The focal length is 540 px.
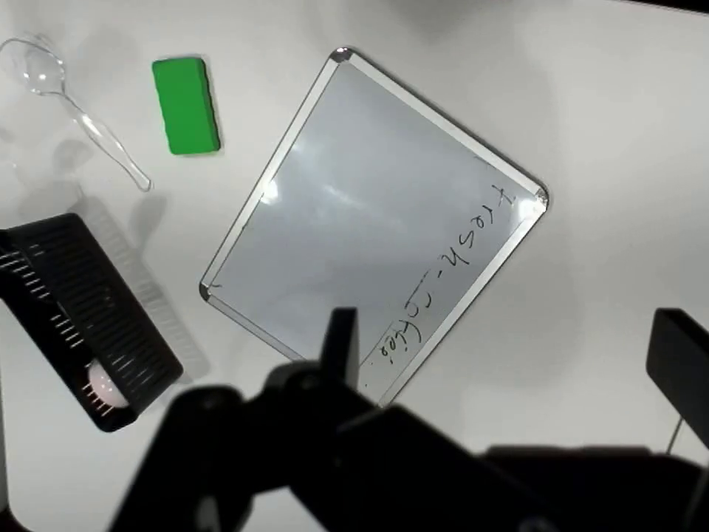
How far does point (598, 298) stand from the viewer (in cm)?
59.2

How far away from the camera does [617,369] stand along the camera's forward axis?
0.612m

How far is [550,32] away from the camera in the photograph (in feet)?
1.728

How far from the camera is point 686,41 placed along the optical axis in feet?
1.641

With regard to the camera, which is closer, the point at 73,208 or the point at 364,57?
the point at 364,57

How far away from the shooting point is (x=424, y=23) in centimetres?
55.3

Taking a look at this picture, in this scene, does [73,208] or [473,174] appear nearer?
[473,174]

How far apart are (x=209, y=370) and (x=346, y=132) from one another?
0.372m

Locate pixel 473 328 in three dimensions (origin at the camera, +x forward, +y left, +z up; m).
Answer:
(0.638, -0.143, -0.075)

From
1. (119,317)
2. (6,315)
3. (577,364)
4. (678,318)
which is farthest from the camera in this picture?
(6,315)

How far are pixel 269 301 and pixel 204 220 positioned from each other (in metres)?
0.126

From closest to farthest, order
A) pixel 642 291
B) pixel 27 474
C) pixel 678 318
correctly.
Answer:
pixel 678 318
pixel 642 291
pixel 27 474

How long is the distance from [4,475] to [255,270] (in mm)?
578

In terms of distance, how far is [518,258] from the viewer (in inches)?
23.63

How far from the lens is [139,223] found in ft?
2.315

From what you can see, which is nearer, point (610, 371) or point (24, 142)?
point (610, 371)

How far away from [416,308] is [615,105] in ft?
1.008

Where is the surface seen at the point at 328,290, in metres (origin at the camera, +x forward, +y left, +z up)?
(0.664, 0.031, -0.030)

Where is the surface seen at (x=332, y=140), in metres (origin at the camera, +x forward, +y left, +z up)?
(0.609, 0.023, 0.141)

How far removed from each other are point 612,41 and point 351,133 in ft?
0.919

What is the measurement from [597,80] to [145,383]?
623 mm

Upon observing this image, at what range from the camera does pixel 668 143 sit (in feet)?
1.737

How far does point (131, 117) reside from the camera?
2.175ft
